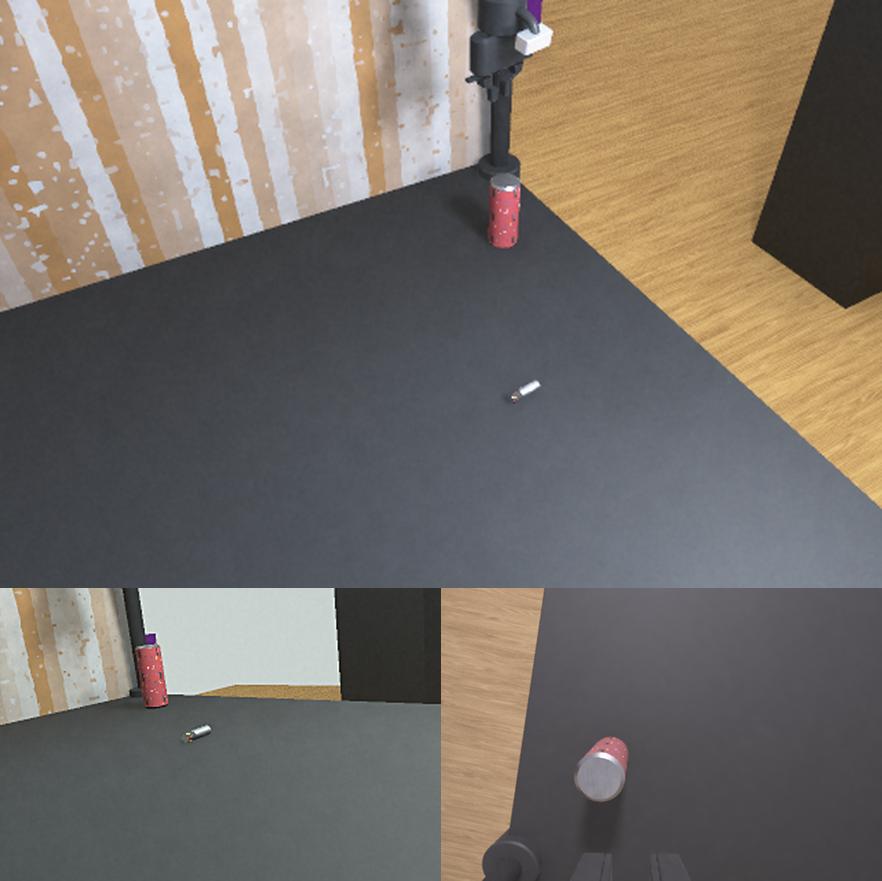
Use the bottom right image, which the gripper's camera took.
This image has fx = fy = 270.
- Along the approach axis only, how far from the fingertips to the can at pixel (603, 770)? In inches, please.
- 6.9 in.
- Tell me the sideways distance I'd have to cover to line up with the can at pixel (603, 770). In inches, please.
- Left by 1.1 in.
